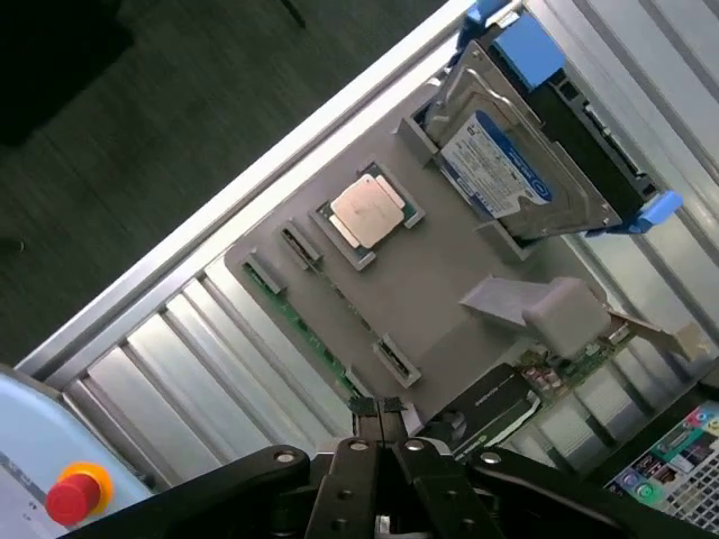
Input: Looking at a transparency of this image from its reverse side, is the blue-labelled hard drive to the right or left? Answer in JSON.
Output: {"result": "left"}
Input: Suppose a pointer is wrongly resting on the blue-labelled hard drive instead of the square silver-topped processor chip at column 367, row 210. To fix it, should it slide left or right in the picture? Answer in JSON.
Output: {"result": "left"}
